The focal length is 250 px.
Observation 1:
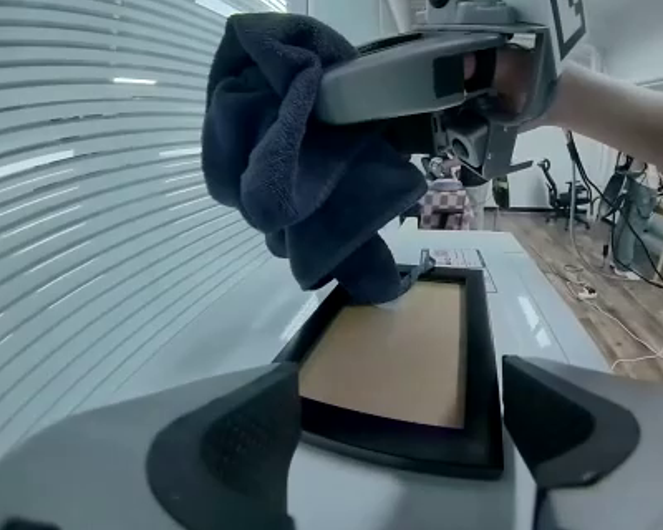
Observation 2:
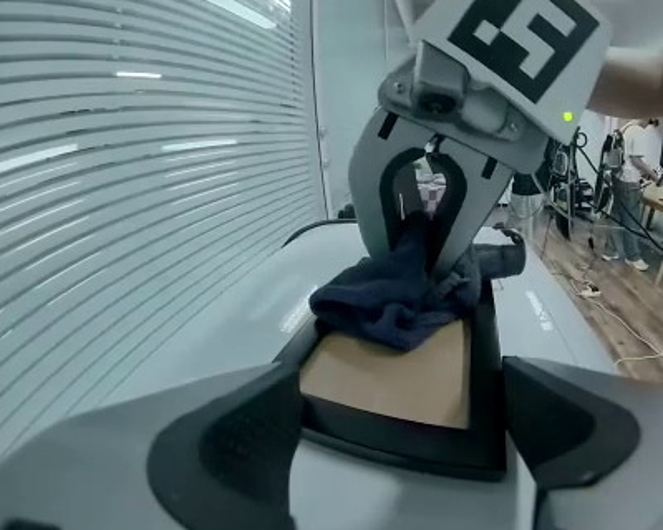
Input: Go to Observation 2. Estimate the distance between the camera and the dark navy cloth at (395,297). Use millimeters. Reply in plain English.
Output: 134 mm or so.
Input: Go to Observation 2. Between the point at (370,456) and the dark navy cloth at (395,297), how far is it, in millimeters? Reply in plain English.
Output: It's about 78 mm.
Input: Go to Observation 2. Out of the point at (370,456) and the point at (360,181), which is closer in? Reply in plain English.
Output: The nearer one is the point at (370,456).
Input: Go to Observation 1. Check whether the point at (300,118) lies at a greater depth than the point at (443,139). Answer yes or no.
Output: No.
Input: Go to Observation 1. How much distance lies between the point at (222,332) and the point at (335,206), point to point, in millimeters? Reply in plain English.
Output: About 133 mm apart.
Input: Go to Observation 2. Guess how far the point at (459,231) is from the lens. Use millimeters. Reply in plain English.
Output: 138 mm from the camera.
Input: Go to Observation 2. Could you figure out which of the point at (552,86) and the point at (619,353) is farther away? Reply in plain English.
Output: The point at (619,353) is further.
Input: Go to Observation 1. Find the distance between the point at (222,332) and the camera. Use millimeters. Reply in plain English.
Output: Somewhere near 194 mm.
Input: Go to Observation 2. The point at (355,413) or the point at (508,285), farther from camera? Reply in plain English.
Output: The point at (508,285) is more distant.
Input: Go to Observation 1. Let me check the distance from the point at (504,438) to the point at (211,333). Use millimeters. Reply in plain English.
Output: Around 196 mm, point to point.
